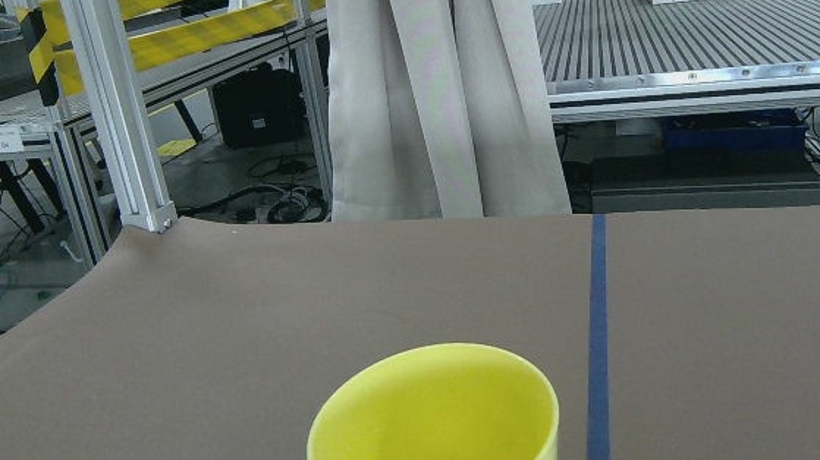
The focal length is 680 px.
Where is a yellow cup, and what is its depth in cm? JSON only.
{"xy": [445, 410], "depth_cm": 25.1}
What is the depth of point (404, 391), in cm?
24.7
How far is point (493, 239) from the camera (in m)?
0.527
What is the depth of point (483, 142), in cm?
108.6
